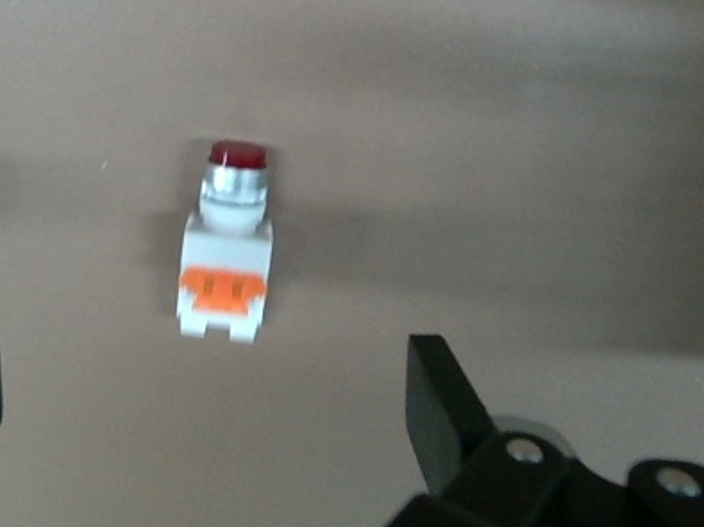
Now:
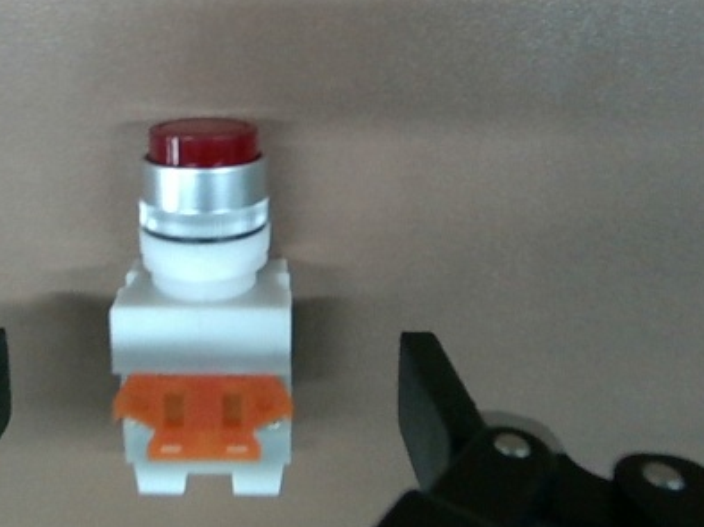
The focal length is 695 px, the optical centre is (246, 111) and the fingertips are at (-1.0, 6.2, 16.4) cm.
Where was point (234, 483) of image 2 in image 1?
[231, 330]
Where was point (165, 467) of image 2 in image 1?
[198, 315]
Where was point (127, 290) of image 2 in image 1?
[190, 225]
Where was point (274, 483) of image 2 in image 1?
[252, 331]
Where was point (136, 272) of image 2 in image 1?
[194, 217]
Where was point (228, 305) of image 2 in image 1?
[241, 237]
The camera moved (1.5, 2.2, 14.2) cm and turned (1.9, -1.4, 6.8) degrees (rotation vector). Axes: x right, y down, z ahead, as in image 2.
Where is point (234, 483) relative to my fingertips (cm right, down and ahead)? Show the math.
Match in image 1: (231, 330)
Lens distortion: small
With the camera's turn undone = (231, 330) rotated by (-1.9, 1.4, -6.8) degrees = (276, 355)
Disparity in y = 355 - 483 = -128 px
Pixels from centre = 355 - 111 = 244 px
Depth = (focal length * move down - pixels from centre * move ahead) / disparity = (695 * 2.2 - 244 * 14.2) / (-128) = (1529 - 3464.8) / (-128) = -1935.8 / (-128) = 15.1 cm
Right of the camera = (x - centre x) * depth / focal length = (234 - 246) * 15.1 / 695 = -0.3 cm
Down from the camera = (y - centre y) * depth / focal length = (483 - 111) * 15.1 / 695 = 8.1 cm
From the fingertips = (right, down, depth) - fingertips = (-0.3, 8.1, 15.1) - (-1.0, 6.2, 16.4) = (0.7, 1.9, -1.3) cm
Would closing now pinch that exact spot? no
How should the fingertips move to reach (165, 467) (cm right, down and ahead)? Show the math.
Match in image 1: (198, 315)
Lens distortion: small
With the camera's turn undone = (198, 315) rotated by (-1.9, 1.4, -6.8) degrees = (241, 343)
Disparity in y = 343 - 467 = -124 px
Pixels from centre = 343 - 111 = 232 px
Depth = (focal length * move down - pixels from centre * move ahead) / disparity = (695 * 2.2 - 232 * 14.2) / (-124) = (1529 - 3294.4) / (-124) = -1765.4 / (-124) = 14.2 cm
Right of the camera = (x - centre x) * depth / focal length = (165 - 246) * 14.2 / 695 = -1.7 cm
Down from the camera = (y - centre y) * depth / focal length = (467 - 111) * 14.2 / 695 = 7.3 cm
From the fingertips = (right, down, depth) - fingertips = (-1.7, 7.3, 14.2) - (-1.0, 6.2, 16.4) = (-0.7, 1.1, -2.2) cm
Would closing now pinch that exact spot? yes
